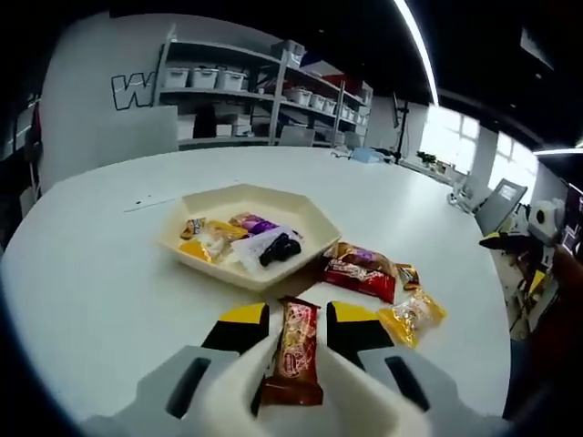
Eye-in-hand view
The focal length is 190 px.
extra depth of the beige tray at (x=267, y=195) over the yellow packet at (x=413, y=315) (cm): 16.7
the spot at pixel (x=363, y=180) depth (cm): 63.3
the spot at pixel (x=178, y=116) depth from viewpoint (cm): 167.4
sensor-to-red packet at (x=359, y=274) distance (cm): 18.0
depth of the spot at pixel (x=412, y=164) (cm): 258.7
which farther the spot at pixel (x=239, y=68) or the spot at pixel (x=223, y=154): spot at pixel (x=239, y=68)
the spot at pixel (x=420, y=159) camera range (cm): 289.6
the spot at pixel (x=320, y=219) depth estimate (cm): 24.8
